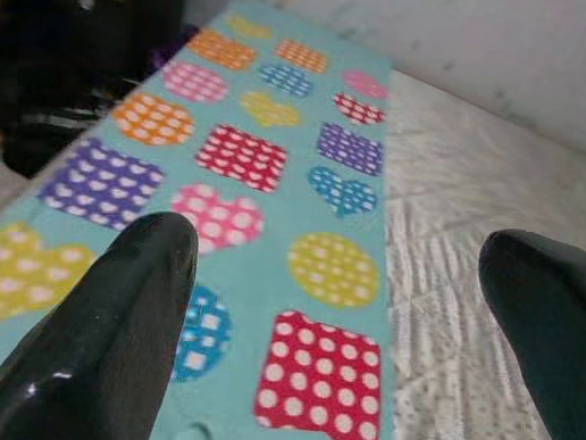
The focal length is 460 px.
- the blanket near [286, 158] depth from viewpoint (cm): 78.9
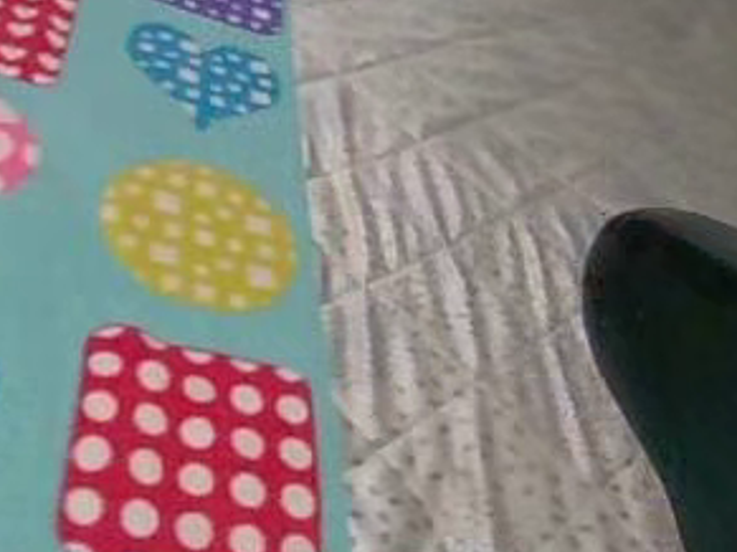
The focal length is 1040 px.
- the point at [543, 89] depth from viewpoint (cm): 101.7
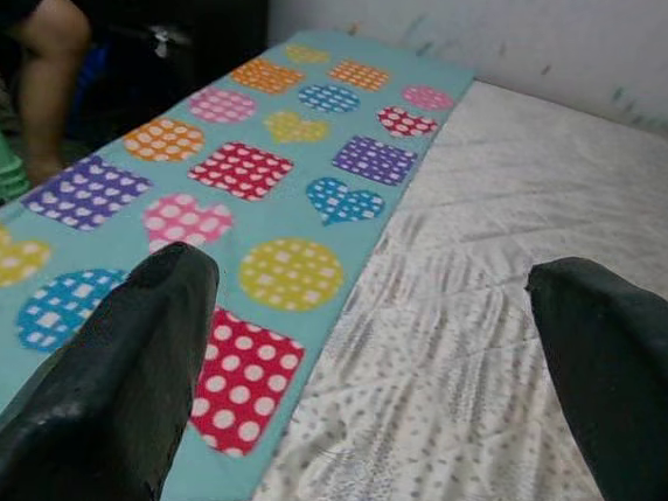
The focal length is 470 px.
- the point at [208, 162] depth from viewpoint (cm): 77.8
